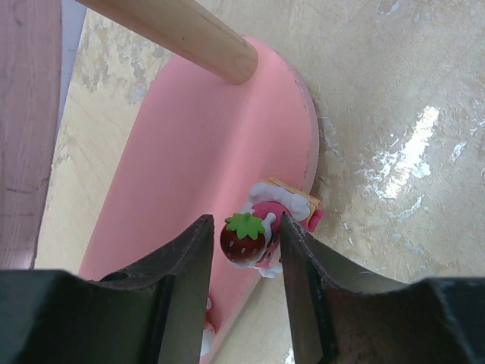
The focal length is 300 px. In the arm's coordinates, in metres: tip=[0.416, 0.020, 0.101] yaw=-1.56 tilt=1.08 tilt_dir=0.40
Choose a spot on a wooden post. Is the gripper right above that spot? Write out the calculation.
Wooden post: pixel (180, 26)
Spot straight below the gripper: (245, 222)
Offset right in the image ~ -0.024 m
Offset up in the image ~ 0.100 m
Image right, in the arm's axes = (cos(yaw), sin(yaw)) = (cos(-1.56), sin(-1.56)) = (0.011, -1.000)
Image up, in the arm's axes = (-sin(yaw), cos(yaw)) = (1.000, 0.011)
Move = offset right * image right + offset up * image up = -0.024 * (0.011, -1.000) + 0.100 * (1.000, 0.011) = (0.100, 0.025) m
Goal = tip + move = (0.416, 0.020) + (0.100, 0.025) = (0.516, 0.045) m
Distance to move = sqrt(0.100**2 + 0.025**2) = 0.103 m
Lined up (within 0.02 m)? 0.103 >= 0.02, so no
